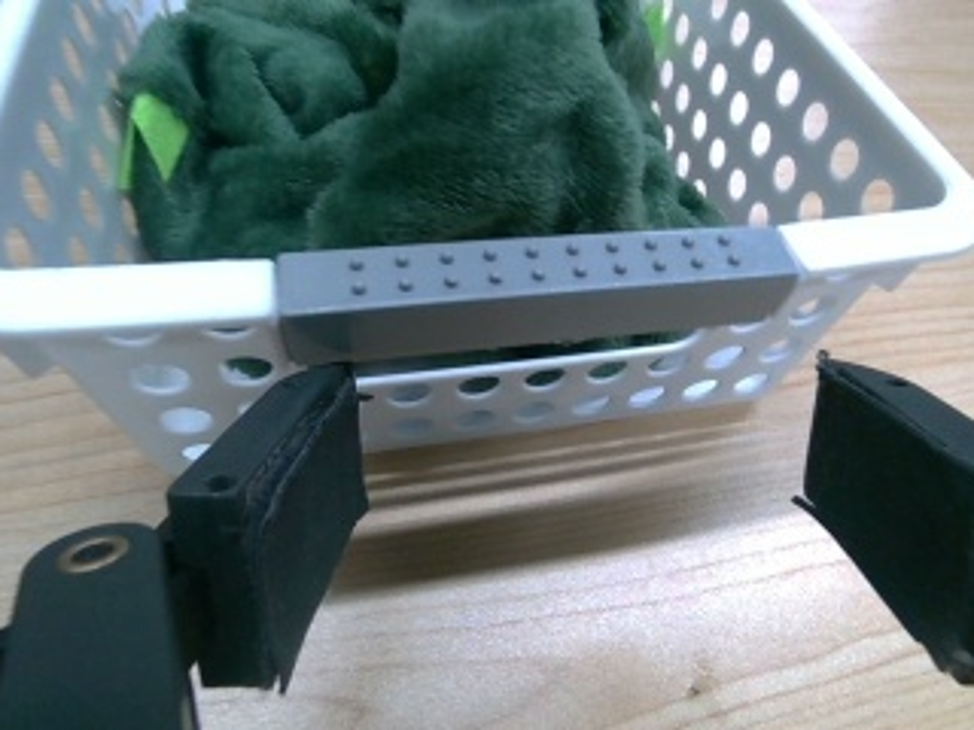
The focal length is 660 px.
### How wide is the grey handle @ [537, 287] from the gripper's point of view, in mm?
~16 mm

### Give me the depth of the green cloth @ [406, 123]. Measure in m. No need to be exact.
~0.11 m

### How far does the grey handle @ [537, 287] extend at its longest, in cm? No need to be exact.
~8 cm

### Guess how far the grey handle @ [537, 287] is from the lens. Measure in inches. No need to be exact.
~4 in

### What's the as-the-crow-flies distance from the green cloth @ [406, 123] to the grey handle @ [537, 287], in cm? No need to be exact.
~4 cm

